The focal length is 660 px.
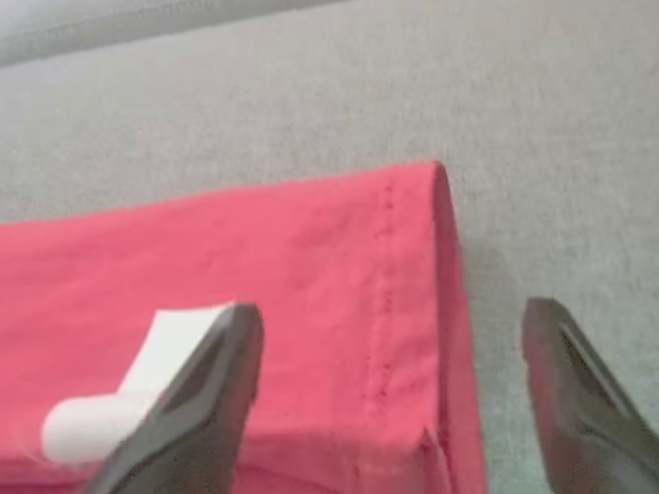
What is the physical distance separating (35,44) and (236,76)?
387 mm

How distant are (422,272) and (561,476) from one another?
8.5 cm

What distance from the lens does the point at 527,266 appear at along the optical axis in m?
0.184

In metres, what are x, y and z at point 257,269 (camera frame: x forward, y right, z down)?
(0.182, -0.020, 0.006)

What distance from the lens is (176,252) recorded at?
194mm

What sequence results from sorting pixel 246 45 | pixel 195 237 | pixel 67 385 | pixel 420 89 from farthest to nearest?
pixel 246 45 > pixel 420 89 > pixel 195 237 > pixel 67 385

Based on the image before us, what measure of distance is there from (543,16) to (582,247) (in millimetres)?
158

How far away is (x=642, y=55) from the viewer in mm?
252

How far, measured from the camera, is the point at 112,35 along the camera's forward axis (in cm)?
60.1

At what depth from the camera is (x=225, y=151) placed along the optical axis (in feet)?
0.872

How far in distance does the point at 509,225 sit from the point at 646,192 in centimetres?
4.4

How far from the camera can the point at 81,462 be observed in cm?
14.7

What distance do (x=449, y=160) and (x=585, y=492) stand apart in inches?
6.41

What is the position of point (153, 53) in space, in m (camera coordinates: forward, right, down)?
(0.376, -0.097, -0.107)

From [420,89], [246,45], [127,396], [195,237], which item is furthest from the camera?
[246,45]

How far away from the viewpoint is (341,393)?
0.485 feet

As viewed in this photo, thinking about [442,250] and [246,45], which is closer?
[442,250]

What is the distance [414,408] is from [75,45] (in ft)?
1.877

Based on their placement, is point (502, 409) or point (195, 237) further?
point (195, 237)

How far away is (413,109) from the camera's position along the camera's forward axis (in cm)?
25.7

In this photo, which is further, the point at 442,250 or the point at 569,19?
the point at 569,19

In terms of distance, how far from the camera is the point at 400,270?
0.542 feet

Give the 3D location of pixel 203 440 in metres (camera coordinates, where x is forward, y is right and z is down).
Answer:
(0.082, -0.016, 0.024)
